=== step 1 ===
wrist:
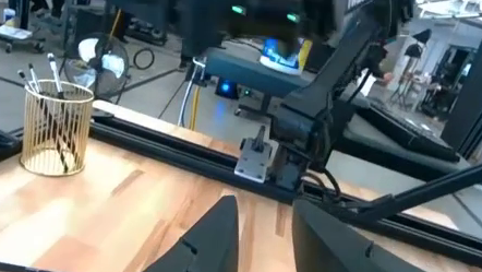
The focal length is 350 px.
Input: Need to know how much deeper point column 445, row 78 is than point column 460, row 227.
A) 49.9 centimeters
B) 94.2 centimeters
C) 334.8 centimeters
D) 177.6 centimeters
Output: C
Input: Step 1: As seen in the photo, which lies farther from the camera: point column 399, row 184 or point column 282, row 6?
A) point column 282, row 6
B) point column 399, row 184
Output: B
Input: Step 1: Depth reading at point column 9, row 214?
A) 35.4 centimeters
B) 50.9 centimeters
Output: A
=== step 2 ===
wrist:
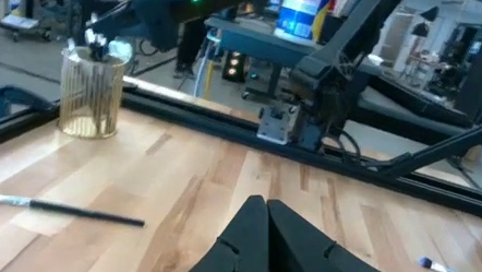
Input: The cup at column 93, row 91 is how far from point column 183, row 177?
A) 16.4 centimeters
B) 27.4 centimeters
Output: A
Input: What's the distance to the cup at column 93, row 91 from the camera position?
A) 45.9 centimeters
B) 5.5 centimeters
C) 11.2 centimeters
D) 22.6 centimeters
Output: A
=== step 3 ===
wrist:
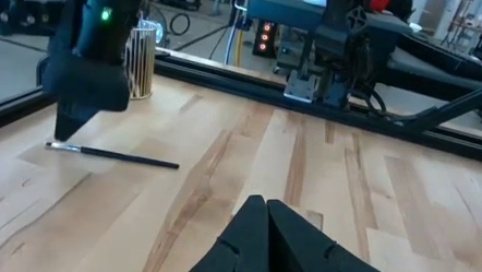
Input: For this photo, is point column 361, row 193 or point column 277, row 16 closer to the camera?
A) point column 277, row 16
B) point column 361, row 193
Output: B
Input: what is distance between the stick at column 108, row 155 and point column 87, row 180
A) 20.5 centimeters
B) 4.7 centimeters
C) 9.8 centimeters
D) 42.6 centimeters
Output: B
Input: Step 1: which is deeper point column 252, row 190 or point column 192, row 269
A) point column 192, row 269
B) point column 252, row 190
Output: B
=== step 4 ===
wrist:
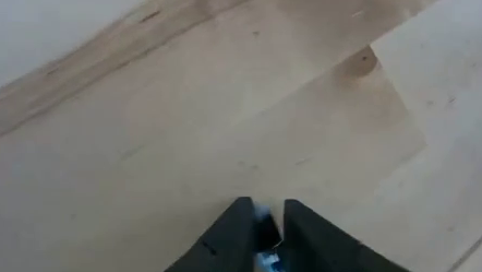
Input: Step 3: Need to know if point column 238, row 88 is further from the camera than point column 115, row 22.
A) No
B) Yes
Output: B
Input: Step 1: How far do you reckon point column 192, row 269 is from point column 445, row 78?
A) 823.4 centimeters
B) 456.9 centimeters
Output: B
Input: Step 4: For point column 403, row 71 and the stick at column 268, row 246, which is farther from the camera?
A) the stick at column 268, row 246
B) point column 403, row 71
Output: B
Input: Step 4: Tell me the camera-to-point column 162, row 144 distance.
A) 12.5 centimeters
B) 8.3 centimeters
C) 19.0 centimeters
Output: B
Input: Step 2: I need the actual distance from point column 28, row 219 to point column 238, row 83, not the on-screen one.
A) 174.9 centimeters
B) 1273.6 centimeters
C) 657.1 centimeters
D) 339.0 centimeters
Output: D
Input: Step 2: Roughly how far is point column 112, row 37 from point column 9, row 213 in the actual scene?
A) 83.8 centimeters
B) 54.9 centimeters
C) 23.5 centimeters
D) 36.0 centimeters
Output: C
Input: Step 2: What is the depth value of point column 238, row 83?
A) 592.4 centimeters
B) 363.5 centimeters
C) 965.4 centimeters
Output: B
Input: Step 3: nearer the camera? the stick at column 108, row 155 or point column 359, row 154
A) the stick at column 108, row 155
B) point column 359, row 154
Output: A
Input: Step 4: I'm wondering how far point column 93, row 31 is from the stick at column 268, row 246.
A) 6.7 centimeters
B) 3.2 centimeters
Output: A
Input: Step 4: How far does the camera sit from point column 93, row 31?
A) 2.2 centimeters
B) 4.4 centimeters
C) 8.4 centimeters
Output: C
